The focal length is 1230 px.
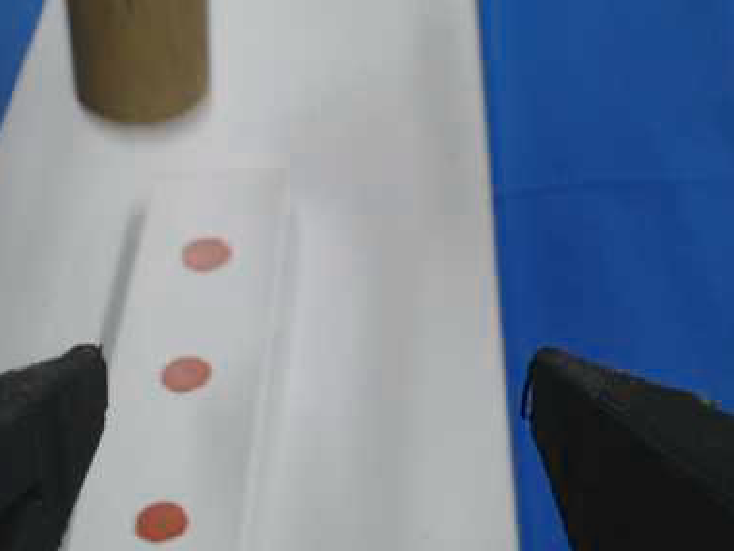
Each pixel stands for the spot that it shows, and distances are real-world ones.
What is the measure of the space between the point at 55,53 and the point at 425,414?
0.297 meters

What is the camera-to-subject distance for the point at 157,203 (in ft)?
1.580

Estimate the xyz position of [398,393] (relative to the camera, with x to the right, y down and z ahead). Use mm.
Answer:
(11, 41, 430)

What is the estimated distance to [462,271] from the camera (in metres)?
0.471

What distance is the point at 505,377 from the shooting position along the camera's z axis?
17.04 inches

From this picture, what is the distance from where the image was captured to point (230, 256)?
0.456m

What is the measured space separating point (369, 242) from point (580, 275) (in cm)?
8.2

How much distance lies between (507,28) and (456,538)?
0.291 meters

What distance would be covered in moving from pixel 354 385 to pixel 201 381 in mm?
56

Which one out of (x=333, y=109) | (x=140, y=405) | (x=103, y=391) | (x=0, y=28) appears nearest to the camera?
(x=103, y=391)

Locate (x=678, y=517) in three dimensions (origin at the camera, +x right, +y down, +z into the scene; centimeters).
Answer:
(2.8, 2.2, 11.1)

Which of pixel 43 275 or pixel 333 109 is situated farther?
pixel 333 109

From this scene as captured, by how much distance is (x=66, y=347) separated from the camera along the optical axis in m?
0.457

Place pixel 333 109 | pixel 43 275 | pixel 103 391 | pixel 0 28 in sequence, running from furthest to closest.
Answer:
pixel 0 28 → pixel 333 109 → pixel 43 275 → pixel 103 391

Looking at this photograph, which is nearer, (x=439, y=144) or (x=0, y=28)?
(x=439, y=144)

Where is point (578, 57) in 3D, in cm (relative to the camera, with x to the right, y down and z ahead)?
(9.6, -10.0, 57.3)

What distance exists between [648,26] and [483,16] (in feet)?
0.252

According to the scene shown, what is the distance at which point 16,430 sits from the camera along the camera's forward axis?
13.0cm

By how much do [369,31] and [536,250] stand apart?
0.165 meters

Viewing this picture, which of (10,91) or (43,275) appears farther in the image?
(10,91)

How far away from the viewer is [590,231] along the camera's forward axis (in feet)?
1.607

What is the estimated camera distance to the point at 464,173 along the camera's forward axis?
0.513 m

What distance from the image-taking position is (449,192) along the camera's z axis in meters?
0.505
